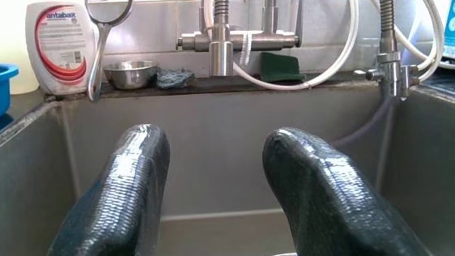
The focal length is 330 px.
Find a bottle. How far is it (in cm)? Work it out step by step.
Position in the image: (60, 32)
Edge pixels: (26, 25), (91, 22)
Apparent span = √((91 - 26)² + (25 - 22)²) = 65 px
Physical span ≈ 8.5 cm
Distance = focal length · physical span / apparent span = 330 · 8.5 / 65 = 43.2 cm
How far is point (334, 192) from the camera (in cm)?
6.3
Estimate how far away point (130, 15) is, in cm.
50.4
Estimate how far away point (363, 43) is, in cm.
51.5
